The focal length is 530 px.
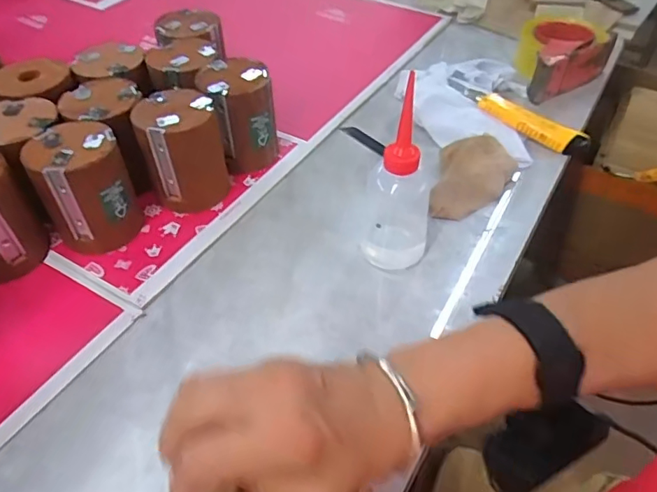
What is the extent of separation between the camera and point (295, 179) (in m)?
0.584

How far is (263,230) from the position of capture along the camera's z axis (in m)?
0.531

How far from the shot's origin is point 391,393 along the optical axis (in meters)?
0.251

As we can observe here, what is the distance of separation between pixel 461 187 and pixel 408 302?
0.154 meters

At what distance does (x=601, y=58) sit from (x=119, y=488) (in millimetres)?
748

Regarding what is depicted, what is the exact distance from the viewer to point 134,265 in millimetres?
497

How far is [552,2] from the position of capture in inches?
33.70

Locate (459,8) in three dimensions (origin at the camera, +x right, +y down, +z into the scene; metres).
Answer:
(0.215, -0.389, 0.861)

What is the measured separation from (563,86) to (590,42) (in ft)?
0.239

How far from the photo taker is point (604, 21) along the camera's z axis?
33.77 inches

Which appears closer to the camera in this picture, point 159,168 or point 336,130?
point 159,168

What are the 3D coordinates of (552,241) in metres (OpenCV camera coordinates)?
(0.449, -0.009, 1.054)

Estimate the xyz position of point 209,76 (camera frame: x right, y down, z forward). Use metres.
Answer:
(-0.124, -0.177, 0.547)

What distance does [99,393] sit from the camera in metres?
0.405

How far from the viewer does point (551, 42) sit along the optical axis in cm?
71.5

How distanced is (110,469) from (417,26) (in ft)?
2.663

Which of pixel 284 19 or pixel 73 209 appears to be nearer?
pixel 73 209

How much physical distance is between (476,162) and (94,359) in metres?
0.417

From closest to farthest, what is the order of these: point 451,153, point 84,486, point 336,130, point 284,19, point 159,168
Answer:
point 84,486 → point 159,168 → point 451,153 → point 336,130 → point 284,19

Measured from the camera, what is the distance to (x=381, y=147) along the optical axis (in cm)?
62.3

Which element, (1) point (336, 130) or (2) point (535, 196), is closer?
(2) point (535, 196)

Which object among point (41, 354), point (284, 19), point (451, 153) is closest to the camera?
point (41, 354)

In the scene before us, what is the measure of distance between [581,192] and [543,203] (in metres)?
0.482
